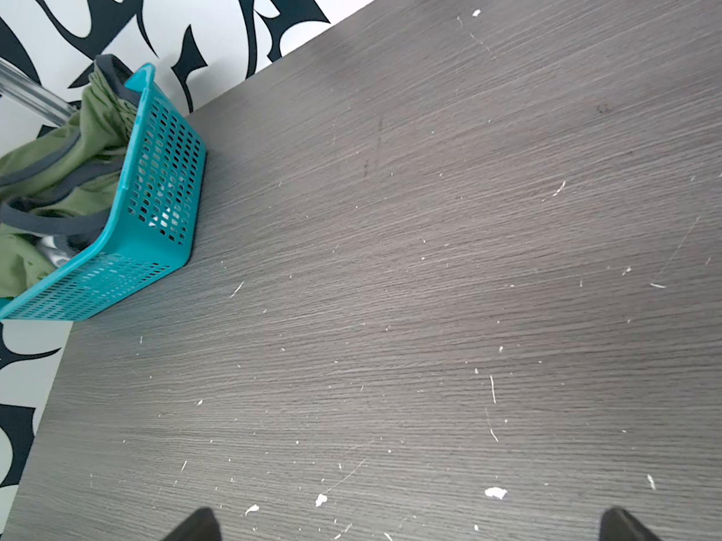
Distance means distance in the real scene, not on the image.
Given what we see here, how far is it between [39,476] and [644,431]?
30.39 inches

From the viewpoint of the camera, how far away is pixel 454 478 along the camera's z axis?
231 mm

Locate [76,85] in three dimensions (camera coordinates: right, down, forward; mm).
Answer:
(-477, -294, 769)

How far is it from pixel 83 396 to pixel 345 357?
0.491 metres

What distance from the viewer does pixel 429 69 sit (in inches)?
15.34

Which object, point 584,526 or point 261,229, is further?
point 261,229

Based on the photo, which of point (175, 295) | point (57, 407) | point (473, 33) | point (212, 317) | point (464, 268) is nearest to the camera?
point (464, 268)

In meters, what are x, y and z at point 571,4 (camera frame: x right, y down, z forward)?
(0.169, -0.198, 0.306)

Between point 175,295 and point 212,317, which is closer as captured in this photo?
point 212,317

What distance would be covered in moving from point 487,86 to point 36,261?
0.596m

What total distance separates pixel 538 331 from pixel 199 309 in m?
0.402

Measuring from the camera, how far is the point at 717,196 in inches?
7.64

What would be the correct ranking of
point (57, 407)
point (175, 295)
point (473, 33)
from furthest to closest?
point (57, 407), point (175, 295), point (473, 33)

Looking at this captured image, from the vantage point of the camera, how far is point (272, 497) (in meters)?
0.319

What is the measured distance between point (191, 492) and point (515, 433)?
0.324 m

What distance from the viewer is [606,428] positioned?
0.619 ft

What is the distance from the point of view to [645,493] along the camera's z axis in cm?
16.8

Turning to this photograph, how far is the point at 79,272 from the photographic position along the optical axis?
482 mm

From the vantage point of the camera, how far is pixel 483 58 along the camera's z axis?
34.7 cm

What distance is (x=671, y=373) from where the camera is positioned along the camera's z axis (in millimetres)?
178

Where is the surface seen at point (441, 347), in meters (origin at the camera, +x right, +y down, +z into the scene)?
(0.058, 0.052, 0.270)

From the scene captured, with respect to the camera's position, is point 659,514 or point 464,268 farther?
point 464,268

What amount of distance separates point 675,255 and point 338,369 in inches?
9.69
